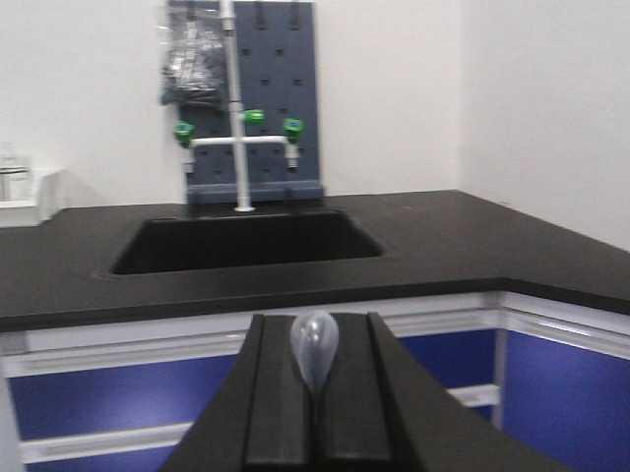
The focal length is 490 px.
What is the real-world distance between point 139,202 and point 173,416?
31.77 inches

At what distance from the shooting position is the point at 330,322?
11.1cm

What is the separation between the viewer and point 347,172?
5.129 ft

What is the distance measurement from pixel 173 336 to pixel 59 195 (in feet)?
2.726

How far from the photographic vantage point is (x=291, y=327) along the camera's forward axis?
0.111 metres

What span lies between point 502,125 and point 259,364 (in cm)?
135.6

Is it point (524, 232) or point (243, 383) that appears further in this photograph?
point (524, 232)

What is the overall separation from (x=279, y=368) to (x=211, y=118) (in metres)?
1.372

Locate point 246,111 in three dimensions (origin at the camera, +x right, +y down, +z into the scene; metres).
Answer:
(-0.183, -0.297, 1.293)

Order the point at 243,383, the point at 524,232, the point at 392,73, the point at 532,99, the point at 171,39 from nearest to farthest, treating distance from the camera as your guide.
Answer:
1. the point at 243,383
2. the point at 524,232
3. the point at 532,99
4. the point at 171,39
5. the point at 392,73

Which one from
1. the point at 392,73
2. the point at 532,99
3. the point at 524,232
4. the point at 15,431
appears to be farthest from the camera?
the point at 392,73

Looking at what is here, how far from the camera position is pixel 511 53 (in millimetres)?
1245

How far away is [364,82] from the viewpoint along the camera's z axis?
1.508 metres

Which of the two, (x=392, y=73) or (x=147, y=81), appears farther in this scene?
(x=392, y=73)

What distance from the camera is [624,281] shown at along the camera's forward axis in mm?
779

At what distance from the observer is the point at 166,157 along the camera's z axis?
56.16 inches

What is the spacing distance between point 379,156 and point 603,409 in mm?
972

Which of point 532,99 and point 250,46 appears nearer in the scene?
point 532,99

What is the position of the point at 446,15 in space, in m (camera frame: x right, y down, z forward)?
(0.407, -0.644, 1.505)

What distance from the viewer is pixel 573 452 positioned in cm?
82.9

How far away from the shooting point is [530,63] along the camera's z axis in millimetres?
1172

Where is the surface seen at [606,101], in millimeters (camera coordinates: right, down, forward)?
(561, -233, 935)

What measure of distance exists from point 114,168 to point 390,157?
0.846 metres
